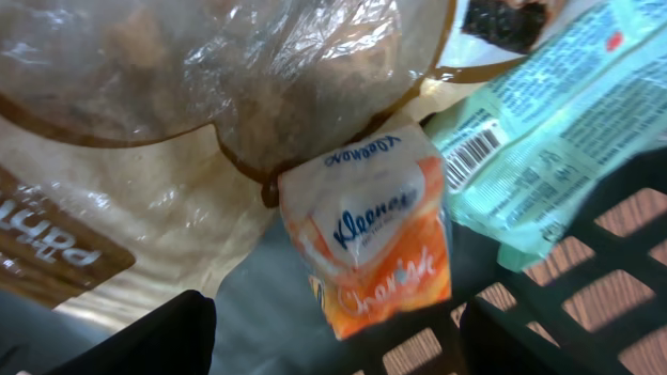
Operator: Let me know the depth of the surface at (96,108). Report lengths in centimeters.
Robot: Roughly 9.8 centimeters
Operator: Let me know the depth of the surface at (524,82). Report lengths in centimeters.
Robot: Roughly 11.7 centimeters
Operator: Let me know the depth of the surface at (651,315). Report lengths in centimeters.
Robot: Roughly 11.1 centimeters
